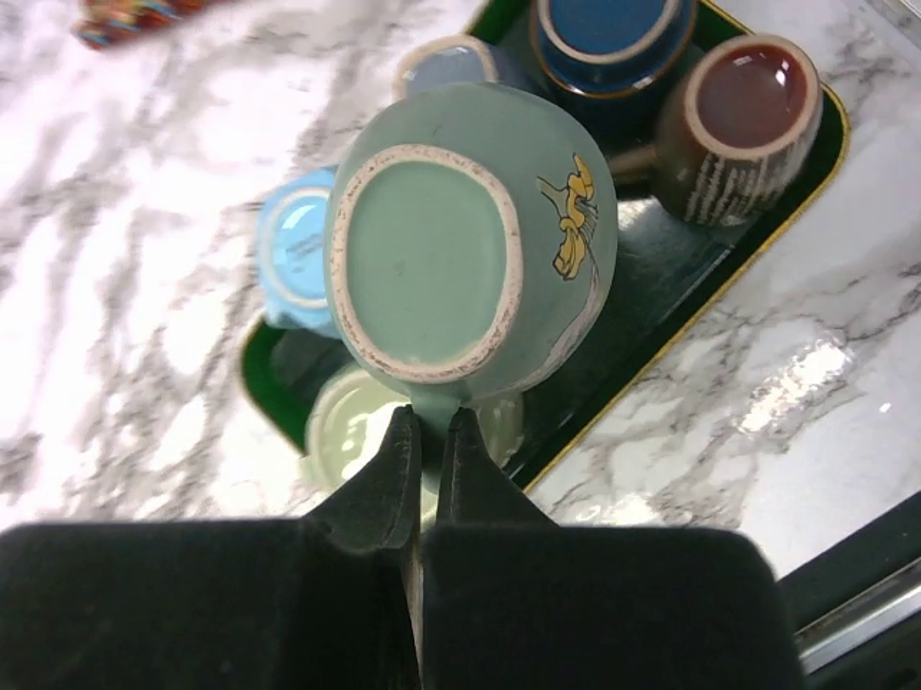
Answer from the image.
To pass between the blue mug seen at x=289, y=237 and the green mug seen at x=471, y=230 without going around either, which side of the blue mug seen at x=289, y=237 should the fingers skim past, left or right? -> Right
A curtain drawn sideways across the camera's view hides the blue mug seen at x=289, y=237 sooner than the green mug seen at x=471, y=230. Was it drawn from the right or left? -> Left
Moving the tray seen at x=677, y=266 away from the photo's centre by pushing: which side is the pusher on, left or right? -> Left
